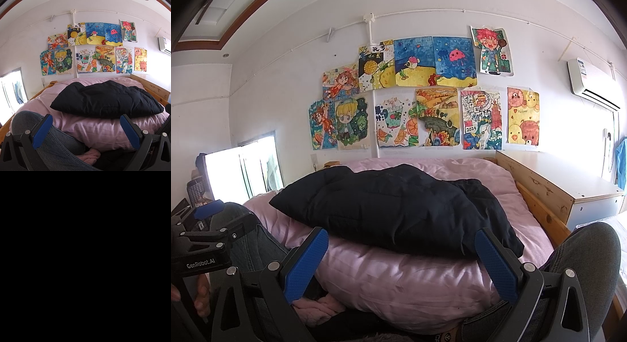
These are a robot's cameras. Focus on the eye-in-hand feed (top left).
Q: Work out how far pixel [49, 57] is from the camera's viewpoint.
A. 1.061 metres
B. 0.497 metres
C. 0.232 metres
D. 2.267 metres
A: A
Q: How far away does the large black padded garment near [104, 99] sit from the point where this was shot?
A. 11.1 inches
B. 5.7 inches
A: A
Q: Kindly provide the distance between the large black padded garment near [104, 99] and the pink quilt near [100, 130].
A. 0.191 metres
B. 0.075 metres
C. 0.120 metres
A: C
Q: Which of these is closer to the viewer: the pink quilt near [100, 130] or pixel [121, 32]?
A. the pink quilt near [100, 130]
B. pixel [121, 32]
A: A
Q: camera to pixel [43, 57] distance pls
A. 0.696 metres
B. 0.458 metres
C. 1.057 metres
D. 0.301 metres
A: C
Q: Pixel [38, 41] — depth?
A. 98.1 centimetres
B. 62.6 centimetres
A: A
